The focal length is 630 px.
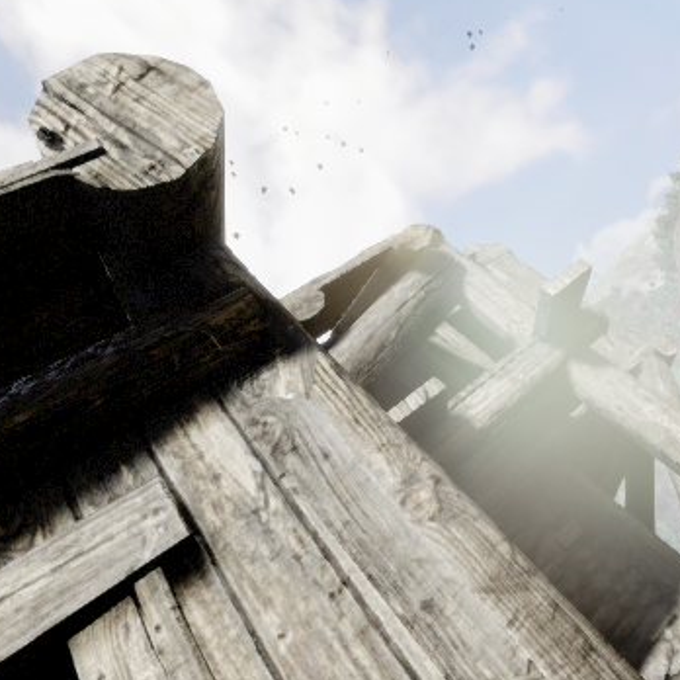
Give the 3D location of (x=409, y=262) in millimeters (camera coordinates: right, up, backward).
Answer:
(669, 730, -5752)

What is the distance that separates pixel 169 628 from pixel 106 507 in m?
0.38

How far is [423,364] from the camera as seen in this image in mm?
7642

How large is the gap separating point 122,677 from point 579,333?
13.8 ft

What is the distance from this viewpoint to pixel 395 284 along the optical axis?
556 centimetres

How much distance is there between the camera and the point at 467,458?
221 inches

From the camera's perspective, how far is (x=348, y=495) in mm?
1794

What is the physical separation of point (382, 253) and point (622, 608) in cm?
396

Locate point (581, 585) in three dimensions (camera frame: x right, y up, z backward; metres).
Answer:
(2.32, -2.30, -6.00)

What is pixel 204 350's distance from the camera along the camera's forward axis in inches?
86.3

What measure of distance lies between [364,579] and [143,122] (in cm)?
150

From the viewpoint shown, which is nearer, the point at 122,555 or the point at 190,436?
the point at 122,555

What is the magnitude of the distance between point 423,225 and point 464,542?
4.11m

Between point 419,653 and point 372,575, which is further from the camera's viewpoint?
point 372,575

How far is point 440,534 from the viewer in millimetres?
1668

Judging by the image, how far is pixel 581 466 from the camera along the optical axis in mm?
8501

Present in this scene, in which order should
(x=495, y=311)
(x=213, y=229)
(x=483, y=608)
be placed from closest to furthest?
(x=483, y=608), (x=213, y=229), (x=495, y=311)

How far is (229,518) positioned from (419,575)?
57 centimetres

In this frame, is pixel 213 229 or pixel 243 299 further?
pixel 213 229

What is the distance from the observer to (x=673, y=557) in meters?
5.92

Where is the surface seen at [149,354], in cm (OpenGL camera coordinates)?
(-59, -3, -218)

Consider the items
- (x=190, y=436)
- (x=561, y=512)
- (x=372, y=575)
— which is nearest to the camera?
(x=372, y=575)

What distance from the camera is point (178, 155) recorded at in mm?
1993
